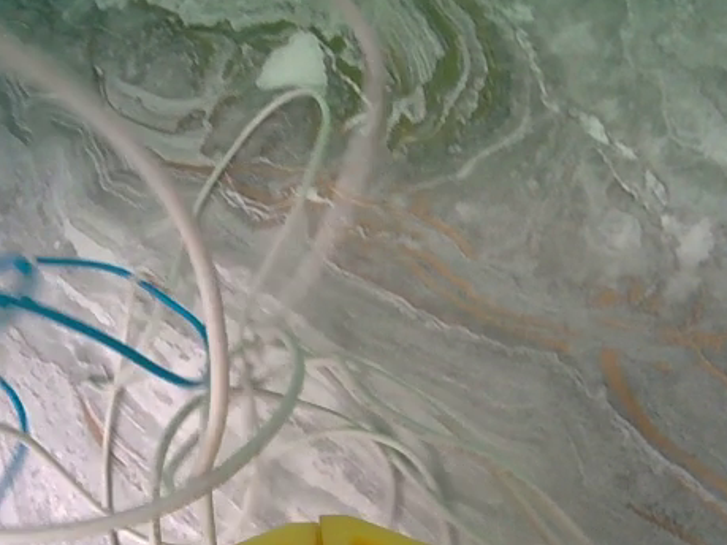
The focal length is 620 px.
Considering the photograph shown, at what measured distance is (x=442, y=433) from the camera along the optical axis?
13.3cm

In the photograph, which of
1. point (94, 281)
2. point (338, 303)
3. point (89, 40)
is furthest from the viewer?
point (89, 40)

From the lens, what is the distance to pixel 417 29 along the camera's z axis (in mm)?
157

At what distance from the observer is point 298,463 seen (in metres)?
0.141

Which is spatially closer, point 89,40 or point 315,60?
point 315,60

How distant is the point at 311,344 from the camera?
147mm

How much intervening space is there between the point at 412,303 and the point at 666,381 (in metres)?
0.053

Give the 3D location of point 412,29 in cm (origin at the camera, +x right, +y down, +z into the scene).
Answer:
(1.2, -6.0, 15.8)

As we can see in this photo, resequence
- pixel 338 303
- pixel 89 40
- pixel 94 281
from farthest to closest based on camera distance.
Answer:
pixel 89 40 > pixel 94 281 > pixel 338 303

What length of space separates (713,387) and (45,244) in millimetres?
178

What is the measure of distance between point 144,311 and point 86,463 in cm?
4.5

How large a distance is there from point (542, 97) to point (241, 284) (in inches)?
3.28

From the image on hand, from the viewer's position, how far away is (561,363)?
12.8 centimetres

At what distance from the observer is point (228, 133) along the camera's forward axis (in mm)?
169

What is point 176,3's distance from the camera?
0.612ft

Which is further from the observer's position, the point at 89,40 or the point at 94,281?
the point at 89,40

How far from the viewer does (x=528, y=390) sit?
12.9 centimetres

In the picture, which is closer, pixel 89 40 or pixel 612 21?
pixel 612 21

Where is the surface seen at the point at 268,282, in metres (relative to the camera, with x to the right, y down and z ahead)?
(-0.024, 0.003, 0.155)

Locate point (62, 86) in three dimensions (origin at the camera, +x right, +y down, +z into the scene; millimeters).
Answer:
(-97, -60, 194)

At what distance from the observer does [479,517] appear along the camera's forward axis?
126 mm

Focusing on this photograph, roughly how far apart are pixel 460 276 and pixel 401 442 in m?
0.039

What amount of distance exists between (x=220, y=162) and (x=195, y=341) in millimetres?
49
